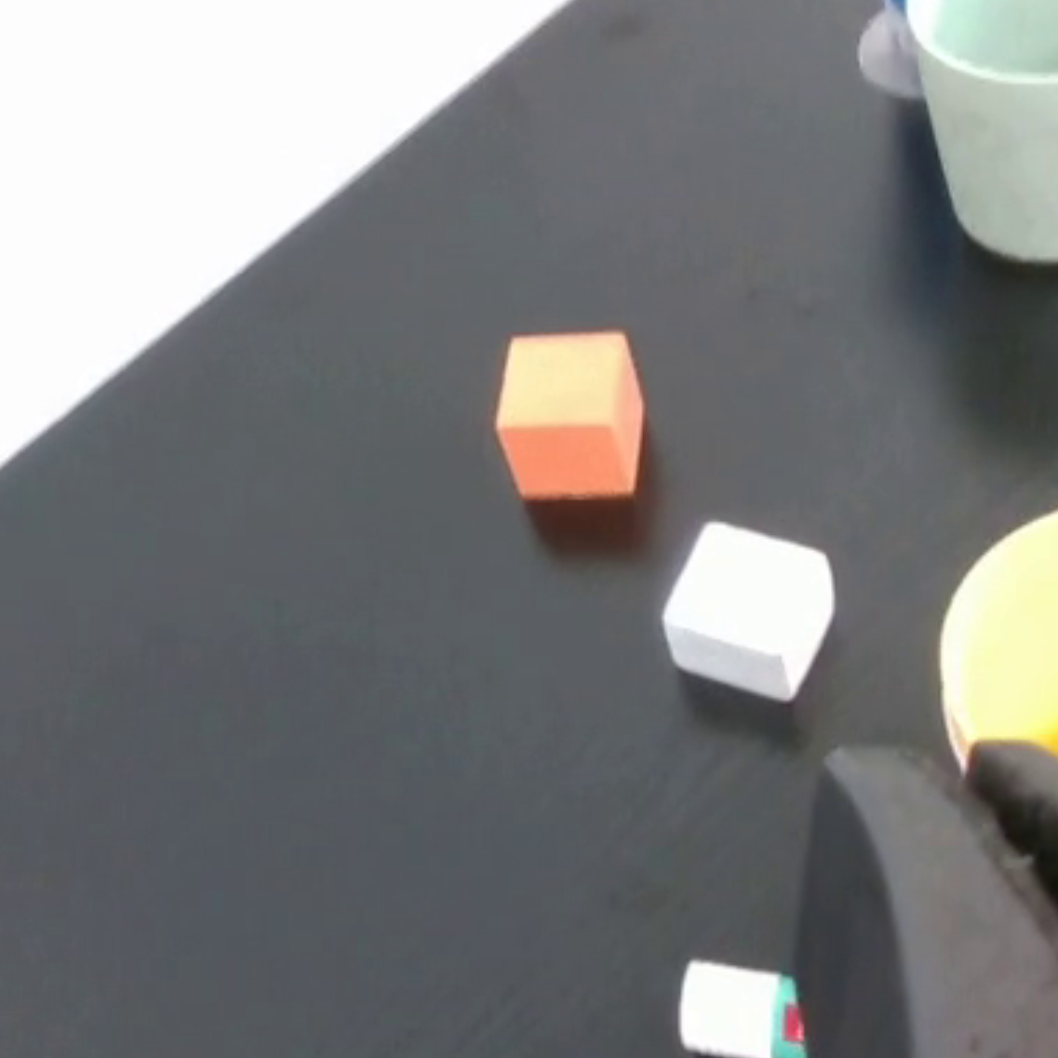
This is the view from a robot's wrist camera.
width of the white cube at 752,604 in scene	4.2 centimeters
camera-to-green cup distance	52.7 centimeters
